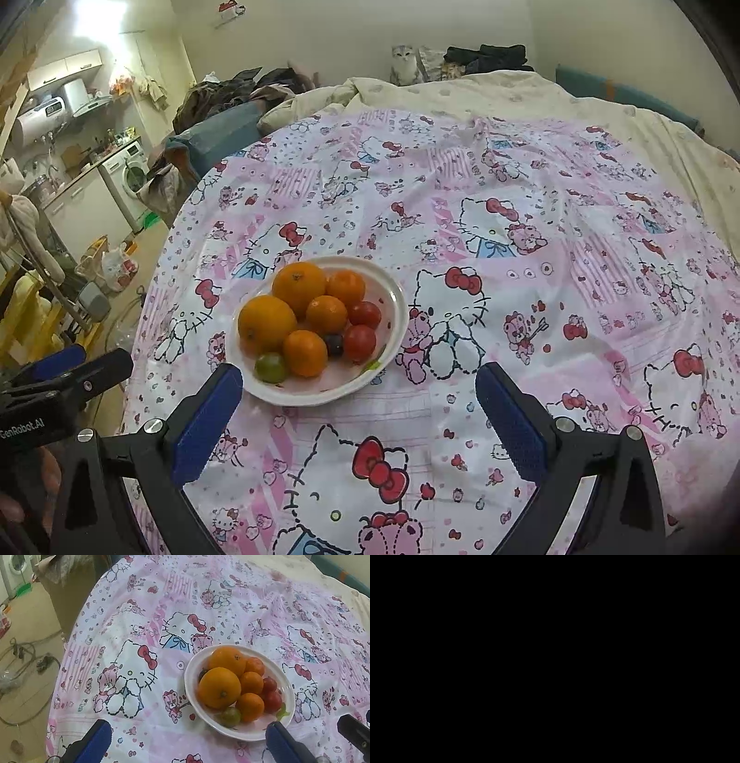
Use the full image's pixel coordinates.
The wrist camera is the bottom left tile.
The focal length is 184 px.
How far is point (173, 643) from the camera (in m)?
0.34
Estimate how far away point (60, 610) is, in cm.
70.5
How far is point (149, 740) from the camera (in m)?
0.22
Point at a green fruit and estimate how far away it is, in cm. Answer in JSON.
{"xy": [230, 716], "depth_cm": 24.6}
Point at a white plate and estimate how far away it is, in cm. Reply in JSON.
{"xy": [286, 687], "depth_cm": 30.2}
